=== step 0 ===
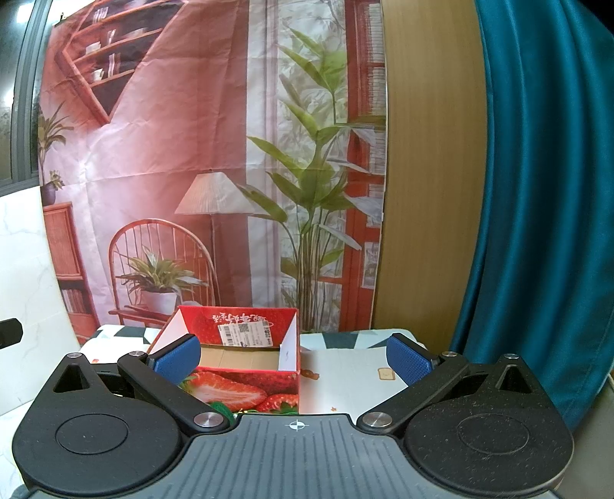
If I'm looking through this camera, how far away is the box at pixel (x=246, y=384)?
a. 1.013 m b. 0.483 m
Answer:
b
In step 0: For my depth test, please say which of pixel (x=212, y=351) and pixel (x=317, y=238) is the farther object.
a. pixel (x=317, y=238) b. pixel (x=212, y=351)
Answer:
a
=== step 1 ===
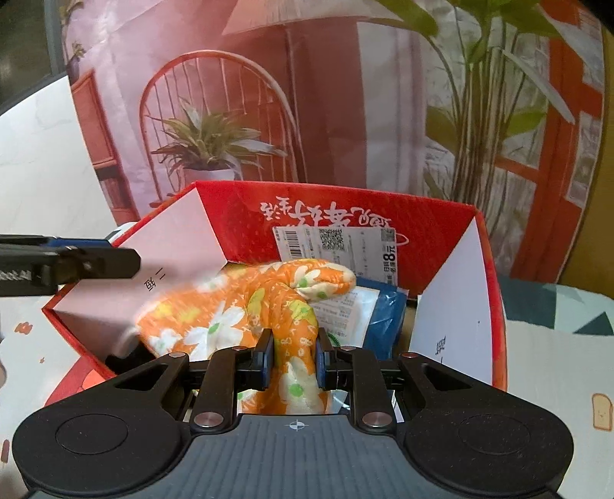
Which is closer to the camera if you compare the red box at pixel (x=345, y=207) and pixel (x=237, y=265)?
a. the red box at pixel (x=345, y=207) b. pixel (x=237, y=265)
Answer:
a
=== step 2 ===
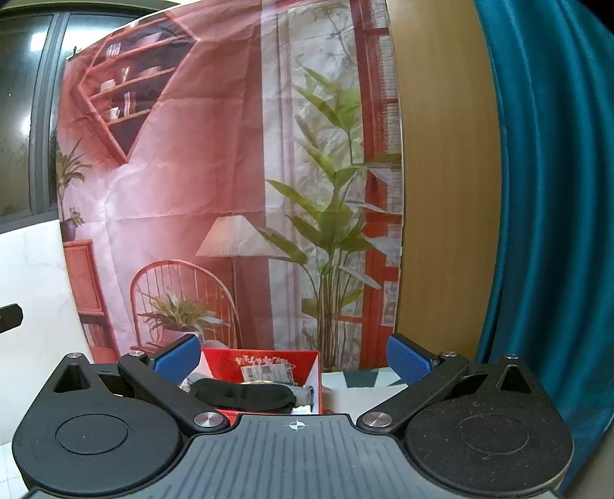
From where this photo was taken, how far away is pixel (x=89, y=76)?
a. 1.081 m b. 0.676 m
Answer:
b
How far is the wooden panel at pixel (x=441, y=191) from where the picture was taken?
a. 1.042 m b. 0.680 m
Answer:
b
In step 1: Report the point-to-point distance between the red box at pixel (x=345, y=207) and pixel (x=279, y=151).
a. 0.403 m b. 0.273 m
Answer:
b
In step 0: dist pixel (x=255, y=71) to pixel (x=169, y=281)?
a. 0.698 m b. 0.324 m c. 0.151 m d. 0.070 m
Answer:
a
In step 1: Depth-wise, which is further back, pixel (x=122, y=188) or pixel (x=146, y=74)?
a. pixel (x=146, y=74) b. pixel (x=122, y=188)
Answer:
b
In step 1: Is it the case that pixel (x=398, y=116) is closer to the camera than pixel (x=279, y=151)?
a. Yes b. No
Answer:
a
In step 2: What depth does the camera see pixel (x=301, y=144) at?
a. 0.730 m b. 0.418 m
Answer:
a
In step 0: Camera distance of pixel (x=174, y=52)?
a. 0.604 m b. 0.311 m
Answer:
a
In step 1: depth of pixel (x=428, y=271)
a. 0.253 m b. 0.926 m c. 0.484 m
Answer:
a
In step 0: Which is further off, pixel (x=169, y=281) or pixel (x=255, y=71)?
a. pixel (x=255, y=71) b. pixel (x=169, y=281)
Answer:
b
